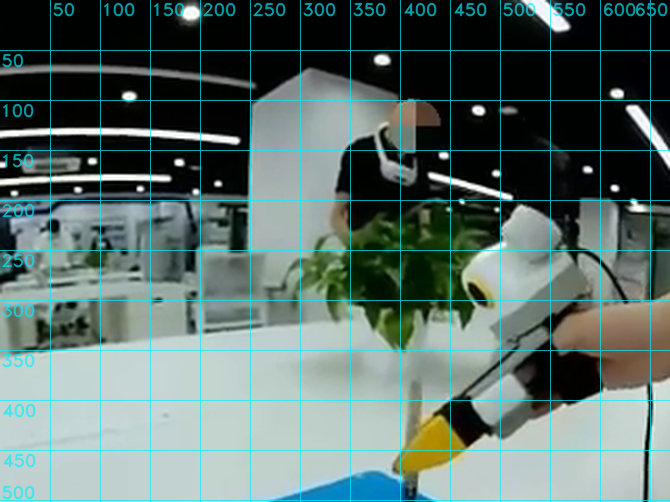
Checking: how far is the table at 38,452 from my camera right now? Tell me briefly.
408 mm from the camera.
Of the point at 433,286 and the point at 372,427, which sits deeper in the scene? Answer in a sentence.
The farther one is the point at 433,286.
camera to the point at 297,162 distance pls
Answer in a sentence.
Its depth is about 3458 mm.
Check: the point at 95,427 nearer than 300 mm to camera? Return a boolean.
False
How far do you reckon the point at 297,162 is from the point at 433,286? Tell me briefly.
2833 mm or so.
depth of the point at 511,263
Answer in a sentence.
I'd estimate 285 mm.
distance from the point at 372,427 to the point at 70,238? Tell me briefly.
Somewhere around 5236 mm.
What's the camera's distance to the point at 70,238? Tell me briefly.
Approximately 4668 mm.
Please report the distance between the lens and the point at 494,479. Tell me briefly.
Around 407 mm.
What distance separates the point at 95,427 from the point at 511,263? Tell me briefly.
About 545 mm apart.
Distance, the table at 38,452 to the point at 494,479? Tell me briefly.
Just about 539 mm.
